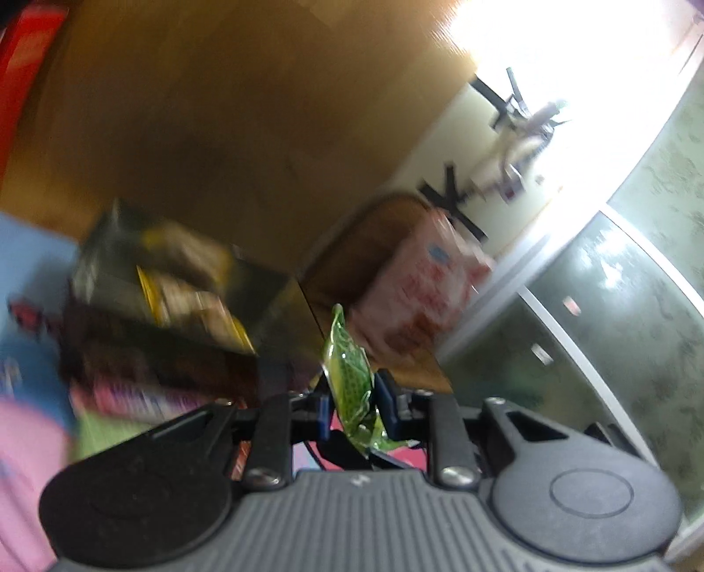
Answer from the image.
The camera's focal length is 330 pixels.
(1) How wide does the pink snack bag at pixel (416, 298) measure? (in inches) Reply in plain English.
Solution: Measured across, the pink snack bag at pixel (416, 298) comes to 8.8 in.
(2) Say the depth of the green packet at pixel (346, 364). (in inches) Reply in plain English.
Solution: The range from the camera to the green packet at pixel (346, 364) is 5.8 in.
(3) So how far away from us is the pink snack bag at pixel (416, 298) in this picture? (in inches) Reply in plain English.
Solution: The range from the camera to the pink snack bag at pixel (416, 298) is 17.7 in.
